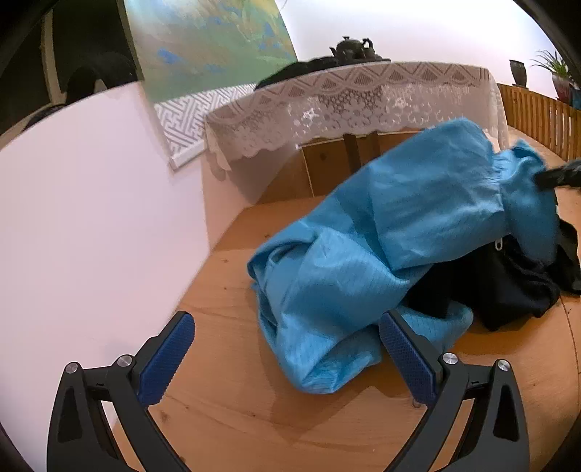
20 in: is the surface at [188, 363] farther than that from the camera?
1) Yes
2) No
2

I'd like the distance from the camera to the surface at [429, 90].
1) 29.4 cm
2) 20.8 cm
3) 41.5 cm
1

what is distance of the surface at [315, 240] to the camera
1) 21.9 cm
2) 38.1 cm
1

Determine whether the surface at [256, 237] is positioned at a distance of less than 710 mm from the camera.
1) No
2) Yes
2

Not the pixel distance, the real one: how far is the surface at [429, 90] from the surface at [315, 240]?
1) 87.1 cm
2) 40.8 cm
2

